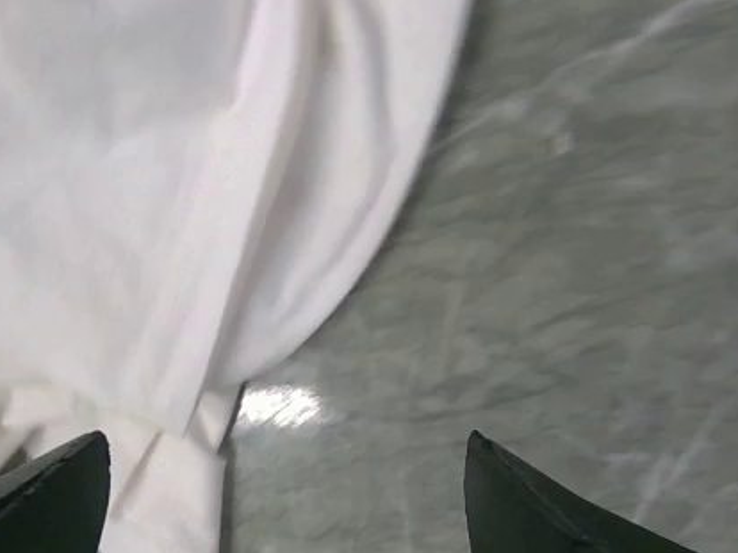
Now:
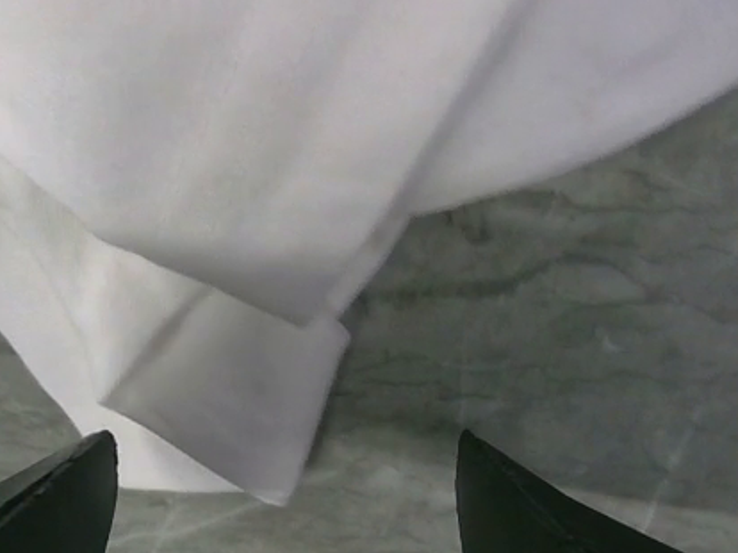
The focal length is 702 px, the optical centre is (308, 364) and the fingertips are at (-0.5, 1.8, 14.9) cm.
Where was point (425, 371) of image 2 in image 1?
[267, 478]
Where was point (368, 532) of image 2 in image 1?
out of view
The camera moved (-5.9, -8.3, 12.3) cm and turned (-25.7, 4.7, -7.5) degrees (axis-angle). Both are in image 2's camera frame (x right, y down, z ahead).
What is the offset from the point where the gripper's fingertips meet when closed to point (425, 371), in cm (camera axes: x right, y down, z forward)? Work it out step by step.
Same point in image 1: (267, 478)
Lens distortion: small
Without the rotation = (267, 478) rotated by (25.7, -4.7, 7.5) degrees = (212, 146)
Parallax in y = 146 - 371 = -225 px
Pixels from centre = 146 - 364 = -218 px
Depth = (focal length · move down - pixels from centre · move ahead) / parallax = (702 · (-8.3) - (-218) · 12.3) / (-225) = (-5826.6 - (-2681.4)) / (-225) = -3145.2 / (-225) = 14.0 cm
Right of the camera = (x - centre x) · depth / focal length = (425 - 308) · 14.0 / 702 = 2.3 cm
Down from the camera = (y - centre y) · depth / focal length = (371 - 364) · 14.0 / 702 = 0.1 cm
Offset = (right, down, depth) - fingertips = (2.3, 0.1, 14.0) - (-0.5, 1.8, 14.9) = (2.8, -1.7, -0.9) cm
Is that point where the fingertips would close? maybe
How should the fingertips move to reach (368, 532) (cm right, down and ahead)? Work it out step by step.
Same point in image 1: out of view, so can't triangulate
Depth by eye ≈ 17.2 cm
Right of the camera = (x - centre x) · depth / focal length = (368 - 308) · 17.2 / 702 = 1.5 cm
Down from the camera = (y - centre y) · depth / focal length = (532 - 364) · 17.2 / 702 = 4.1 cm
Offset = (right, down, depth) - fingertips = (1.5, 4.1, 17.2) - (-0.5, 1.8, 14.9) = (2.0, 2.3, 2.3) cm
Is that point where the fingertips would close? no
